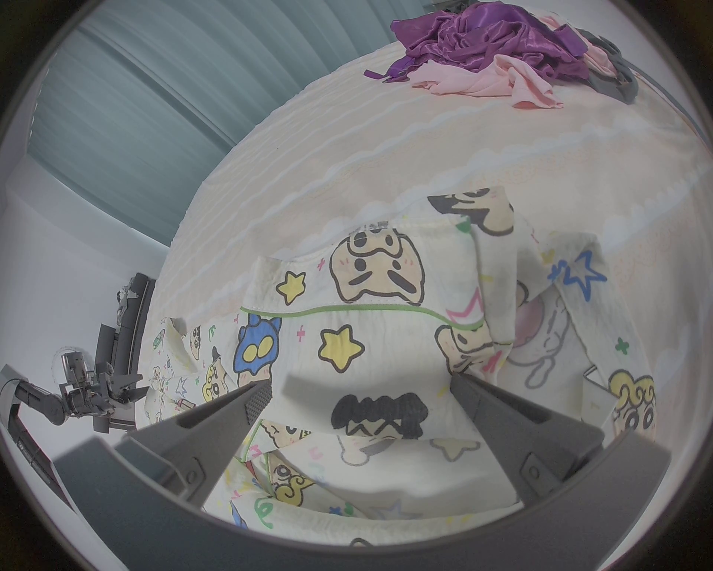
> Hey, which is nearer the camera, pixel column 459, row 408 or pixel column 273, row 313? Answer in a sentence.
Weighing pixel column 459, row 408 against pixel column 273, row 313 for camera distance, the nearer is pixel column 459, row 408.
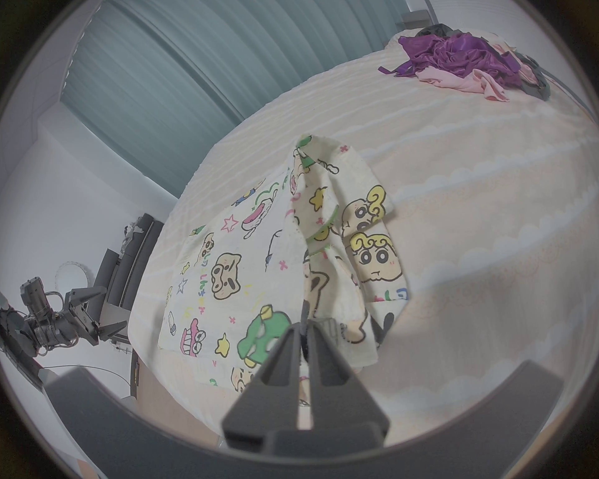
> Hey, which is nearer the camera, pixel column 346, row 203 or pixel column 175, row 357? Answer in a sentence.
Weighing pixel column 346, row 203 against pixel column 175, row 357 for camera distance, the nearer is pixel column 346, row 203.
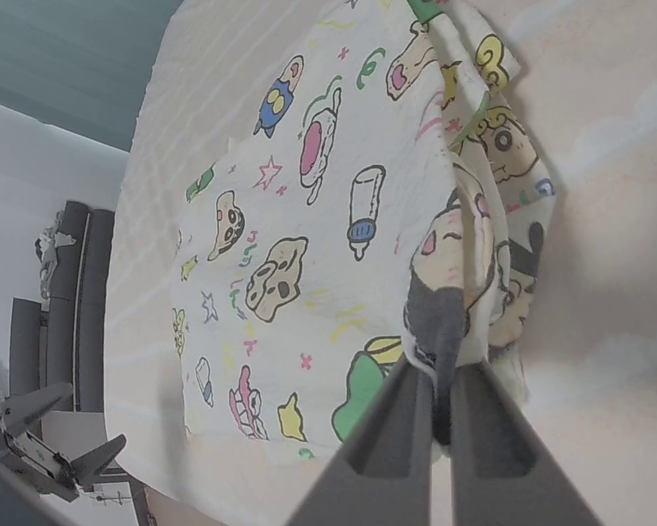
> Hey, which is nearer the camera, pixel column 635, row 181 or pixel column 241, row 251? Answer in a sentence.
Weighing pixel column 635, row 181 against pixel column 241, row 251 for camera distance, the nearer is pixel column 635, row 181.
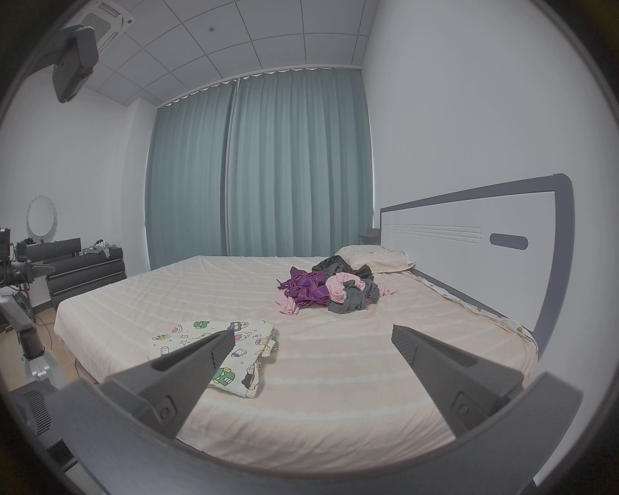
> Hey, which is nearer the camera, pixel column 220, row 141 or pixel column 391, row 239? Answer in a sentence.
Weighing pixel column 220, row 141 against pixel column 391, row 239 for camera distance, the nearer is pixel column 391, row 239.
